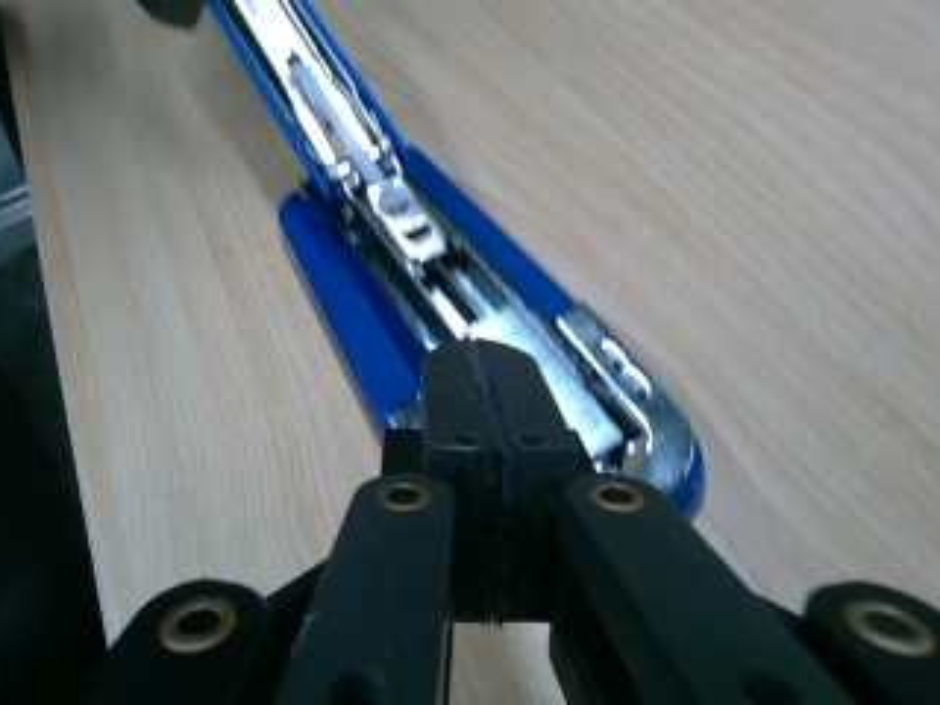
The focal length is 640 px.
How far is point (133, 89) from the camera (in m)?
0.254
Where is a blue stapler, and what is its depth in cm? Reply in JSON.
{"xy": [421, 277], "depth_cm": 14.5}
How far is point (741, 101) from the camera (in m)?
0.198
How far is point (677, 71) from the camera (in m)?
0.210
